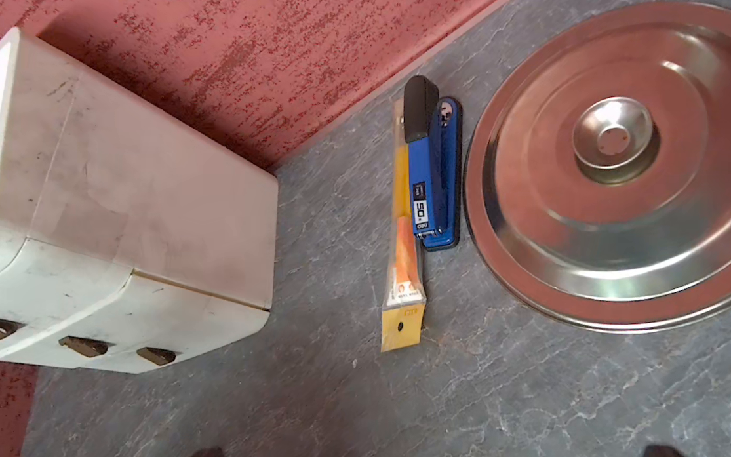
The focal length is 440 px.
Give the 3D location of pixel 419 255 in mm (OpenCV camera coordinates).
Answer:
(53, 22, 404)

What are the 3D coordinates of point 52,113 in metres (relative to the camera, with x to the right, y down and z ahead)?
(-0.254, -0.089, 0.405)

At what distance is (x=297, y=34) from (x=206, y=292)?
27.3 cm

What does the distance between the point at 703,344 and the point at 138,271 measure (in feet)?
1.451

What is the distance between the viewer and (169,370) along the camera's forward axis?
60.4 cm

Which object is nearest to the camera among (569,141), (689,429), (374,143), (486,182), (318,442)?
(689,429)

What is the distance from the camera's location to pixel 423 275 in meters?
0.405

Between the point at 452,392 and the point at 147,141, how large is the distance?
366 millimetres

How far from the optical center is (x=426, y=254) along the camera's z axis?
41.1cm

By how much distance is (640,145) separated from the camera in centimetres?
29.2

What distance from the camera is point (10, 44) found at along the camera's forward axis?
41.1cm

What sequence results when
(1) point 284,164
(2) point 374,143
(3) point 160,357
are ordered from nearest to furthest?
1. (2) point 374,143
2. (3) point 160,357
3. (1) point 284,164

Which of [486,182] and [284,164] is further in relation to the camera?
[284,164]

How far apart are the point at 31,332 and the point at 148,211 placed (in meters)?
0.167

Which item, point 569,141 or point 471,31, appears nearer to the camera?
point 569,141

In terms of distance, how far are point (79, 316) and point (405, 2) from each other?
0.433 metres

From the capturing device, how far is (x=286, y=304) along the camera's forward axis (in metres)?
0.511

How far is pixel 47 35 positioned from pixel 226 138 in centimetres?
19.4

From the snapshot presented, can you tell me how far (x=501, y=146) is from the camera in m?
0.384

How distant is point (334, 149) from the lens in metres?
0.550

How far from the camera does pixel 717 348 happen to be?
0.812 feet

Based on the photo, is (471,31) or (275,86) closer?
(471,31)

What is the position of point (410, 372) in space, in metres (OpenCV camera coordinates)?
(0.042, 0.116, 0.382)
